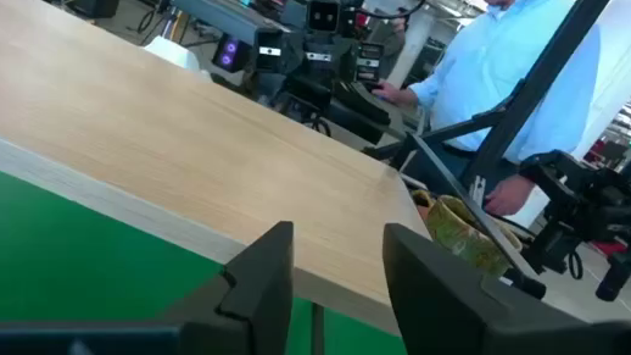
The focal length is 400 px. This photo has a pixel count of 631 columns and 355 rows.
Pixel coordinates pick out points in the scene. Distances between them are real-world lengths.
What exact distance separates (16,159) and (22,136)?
0.010 m

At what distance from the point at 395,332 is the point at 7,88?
7.58 inches

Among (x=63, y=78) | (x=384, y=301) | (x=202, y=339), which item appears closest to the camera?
(x=202, y=339)

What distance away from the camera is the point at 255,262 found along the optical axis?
79mm

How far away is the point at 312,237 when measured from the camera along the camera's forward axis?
0.590ft

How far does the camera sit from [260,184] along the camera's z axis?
7.90 inches

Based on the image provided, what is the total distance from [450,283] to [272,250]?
37 millimetres

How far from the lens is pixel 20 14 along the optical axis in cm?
24.8

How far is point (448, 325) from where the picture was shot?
70mm

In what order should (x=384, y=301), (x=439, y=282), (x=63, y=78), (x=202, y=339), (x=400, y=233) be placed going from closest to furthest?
(x=202, y=339) < (x=439, y=282) < (x=400, y=233) < (x=384, y=301) < (x=63, y=78)

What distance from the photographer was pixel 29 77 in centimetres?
17.8

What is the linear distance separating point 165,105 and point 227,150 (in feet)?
0.165

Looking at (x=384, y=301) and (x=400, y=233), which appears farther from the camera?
(x=384, y=301)

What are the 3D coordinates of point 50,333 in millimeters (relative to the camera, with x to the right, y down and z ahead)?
(-24, 14, 34)

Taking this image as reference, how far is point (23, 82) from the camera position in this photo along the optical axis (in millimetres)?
172

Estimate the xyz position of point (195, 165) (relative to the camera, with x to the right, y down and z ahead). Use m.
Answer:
(-0.057, -0.006, 0.185)

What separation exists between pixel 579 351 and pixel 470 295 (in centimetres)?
2.5

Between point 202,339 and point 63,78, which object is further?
point 63,78

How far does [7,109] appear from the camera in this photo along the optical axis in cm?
14.7

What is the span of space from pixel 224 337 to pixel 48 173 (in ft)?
0.402

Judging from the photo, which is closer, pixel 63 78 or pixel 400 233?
pixel 400 233

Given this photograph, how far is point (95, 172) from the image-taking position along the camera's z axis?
0.141m

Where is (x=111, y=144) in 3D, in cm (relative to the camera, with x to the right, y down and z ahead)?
(-8.6, -1.4, 16.3)
